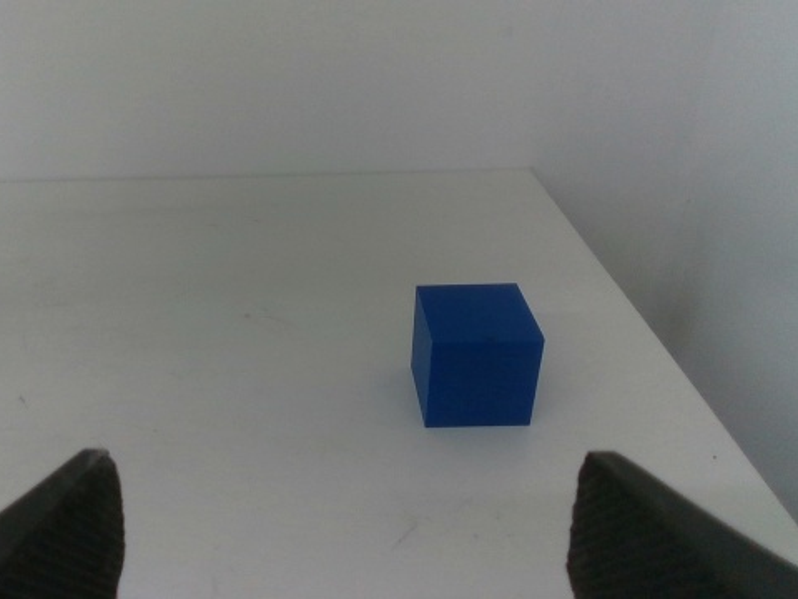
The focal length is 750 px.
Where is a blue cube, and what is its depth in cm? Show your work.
Pixel: (476, 355)
Edges: (478, 285), (478, 425)
Size in pixels = 425 − 285 = 140 px
Real size ≈ 6.9 cm
Distance from the camera = focal length × real size / size in pixels = 750 × 6.9 / 140 = 37.0 cm
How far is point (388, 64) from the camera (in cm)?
59.7
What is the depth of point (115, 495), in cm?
11.3
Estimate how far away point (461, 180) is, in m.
0.63
